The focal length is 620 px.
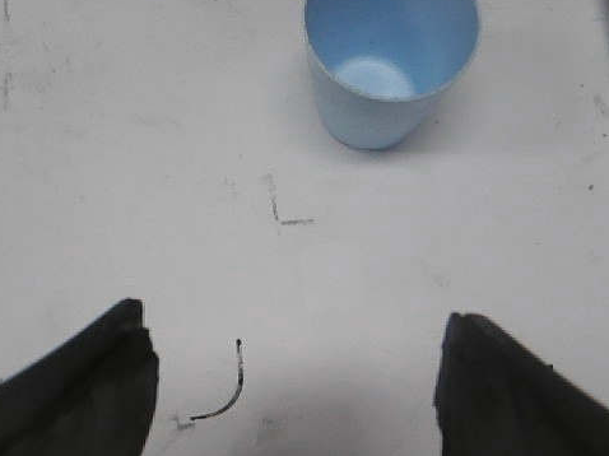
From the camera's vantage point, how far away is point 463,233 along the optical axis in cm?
32.4

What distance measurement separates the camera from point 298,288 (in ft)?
1.03

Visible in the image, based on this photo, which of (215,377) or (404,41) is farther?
(404,41)

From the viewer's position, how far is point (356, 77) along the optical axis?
1.142 feet

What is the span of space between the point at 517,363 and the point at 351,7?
0.25 m

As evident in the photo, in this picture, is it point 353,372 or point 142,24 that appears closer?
point 353,372

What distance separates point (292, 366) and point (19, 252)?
14.7cm

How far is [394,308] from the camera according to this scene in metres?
0.31

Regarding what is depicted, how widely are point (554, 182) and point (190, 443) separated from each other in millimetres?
227

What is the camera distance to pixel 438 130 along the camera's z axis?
1.116ft

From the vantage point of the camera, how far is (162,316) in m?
0.31

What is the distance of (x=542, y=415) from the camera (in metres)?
0.08

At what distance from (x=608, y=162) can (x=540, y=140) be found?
37 millimetres

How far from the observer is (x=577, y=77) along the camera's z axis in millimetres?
349

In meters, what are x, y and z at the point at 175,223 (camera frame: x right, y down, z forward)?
(-0.066, -0.002, 0.321)

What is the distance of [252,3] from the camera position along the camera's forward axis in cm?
35.6

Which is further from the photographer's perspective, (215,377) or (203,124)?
(203,124)

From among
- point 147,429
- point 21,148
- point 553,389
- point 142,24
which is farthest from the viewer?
point 142,24

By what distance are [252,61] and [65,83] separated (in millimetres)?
102

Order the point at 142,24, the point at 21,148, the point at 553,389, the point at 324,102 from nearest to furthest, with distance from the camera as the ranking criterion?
the point at 553,389 < the point at 324,102 < the point at 21,148 < the point at 142,24

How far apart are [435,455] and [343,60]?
0.21m

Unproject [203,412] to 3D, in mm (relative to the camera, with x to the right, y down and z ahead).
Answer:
(-48, 86, 298)

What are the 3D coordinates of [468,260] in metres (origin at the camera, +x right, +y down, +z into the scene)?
(0.084, 0.017, 0.321)
